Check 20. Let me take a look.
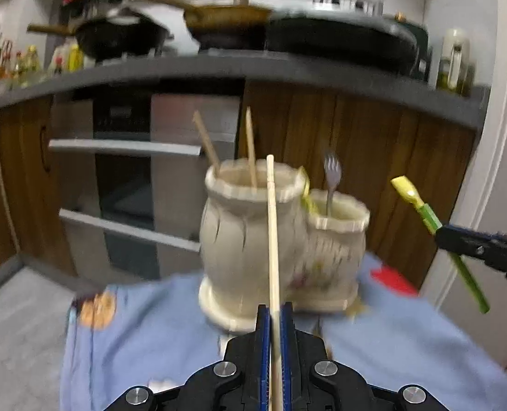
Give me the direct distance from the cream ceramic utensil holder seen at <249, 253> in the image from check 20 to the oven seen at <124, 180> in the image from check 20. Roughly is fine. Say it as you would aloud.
Fifty-four centimetres.

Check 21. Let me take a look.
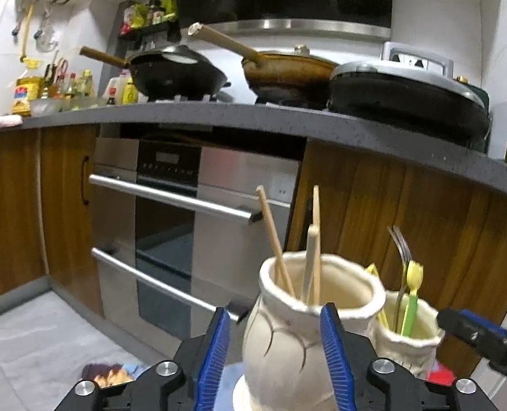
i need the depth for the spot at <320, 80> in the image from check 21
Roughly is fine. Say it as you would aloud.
Sixty-four centimetres.

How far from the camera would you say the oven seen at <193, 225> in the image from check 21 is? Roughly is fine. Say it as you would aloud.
Fifty-nine centimetres.

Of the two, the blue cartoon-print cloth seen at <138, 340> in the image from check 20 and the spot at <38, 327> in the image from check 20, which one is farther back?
The spot at <38, 327> in the image from check 20.

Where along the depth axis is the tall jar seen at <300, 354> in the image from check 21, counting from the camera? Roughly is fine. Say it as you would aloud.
Fifteen centimetres.

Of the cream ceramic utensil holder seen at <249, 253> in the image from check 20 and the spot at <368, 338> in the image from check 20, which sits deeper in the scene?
The spot at <368, 338> in the image from check 20.

